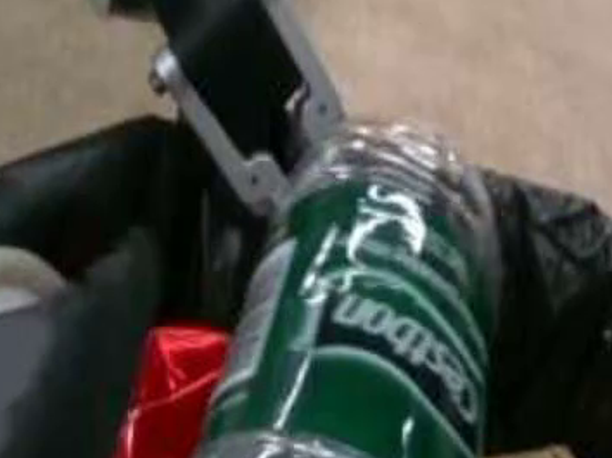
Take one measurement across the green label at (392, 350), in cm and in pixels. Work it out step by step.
Physical size ~ 5.2 cm
Opposite edges: (245, 302), (485, 381)
Apparent size = sqrt((485 - 245)**2 + (381 - 302)**2) = 253 px
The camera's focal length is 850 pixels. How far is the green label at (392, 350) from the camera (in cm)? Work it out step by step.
Depth = focal length * physical size / apparent size = 850 * 5.2 / 253 = 17.5 cm
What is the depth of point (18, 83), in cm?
94.4
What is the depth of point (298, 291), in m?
0.171
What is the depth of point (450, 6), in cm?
156.7
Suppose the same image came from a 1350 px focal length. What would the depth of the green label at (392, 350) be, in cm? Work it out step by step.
Depth = focal length * physical size / apparent size = 1350 * 5.2 / 253 = 27.7 cm
